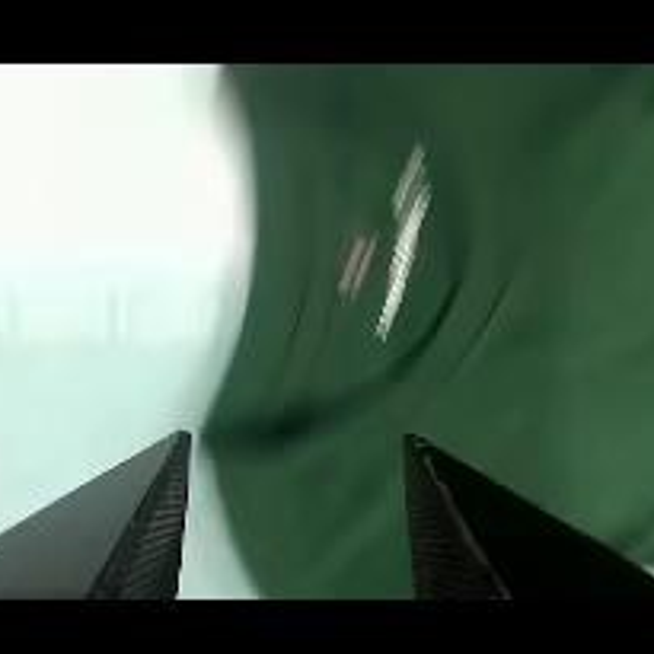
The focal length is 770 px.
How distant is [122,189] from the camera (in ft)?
0.707

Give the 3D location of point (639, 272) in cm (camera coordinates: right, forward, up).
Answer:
(13.2, 32.6, 2.3)

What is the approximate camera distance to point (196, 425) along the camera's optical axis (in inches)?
10.74

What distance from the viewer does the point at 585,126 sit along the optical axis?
27.5 centimetres

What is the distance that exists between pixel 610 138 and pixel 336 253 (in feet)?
0.366

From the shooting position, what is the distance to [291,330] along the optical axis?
0.268m

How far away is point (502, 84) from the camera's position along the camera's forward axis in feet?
0.825

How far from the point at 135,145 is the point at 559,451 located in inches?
9.95

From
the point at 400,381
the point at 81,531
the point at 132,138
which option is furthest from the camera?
the point at 400,381

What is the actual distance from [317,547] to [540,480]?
0.385ft

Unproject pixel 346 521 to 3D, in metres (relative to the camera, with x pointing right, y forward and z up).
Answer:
(0.008, 0.335, -0.085)

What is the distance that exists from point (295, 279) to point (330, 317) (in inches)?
0.90

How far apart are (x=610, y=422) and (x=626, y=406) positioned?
0.011 m

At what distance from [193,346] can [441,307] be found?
97 mm

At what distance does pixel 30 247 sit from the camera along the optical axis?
213 millimetres

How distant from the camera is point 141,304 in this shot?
23.7cm

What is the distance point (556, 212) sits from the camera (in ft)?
0.952

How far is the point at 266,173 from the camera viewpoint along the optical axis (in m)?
0.232

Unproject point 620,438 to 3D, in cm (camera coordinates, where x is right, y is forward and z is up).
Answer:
(14.6, 38.3, -5.6)

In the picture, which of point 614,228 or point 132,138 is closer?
point 132,138

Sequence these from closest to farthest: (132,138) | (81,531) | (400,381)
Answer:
1. (81,531)
2. (132,138)
3. (400,381)

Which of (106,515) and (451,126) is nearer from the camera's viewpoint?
(106,515)

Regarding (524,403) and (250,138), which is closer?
(250,138)
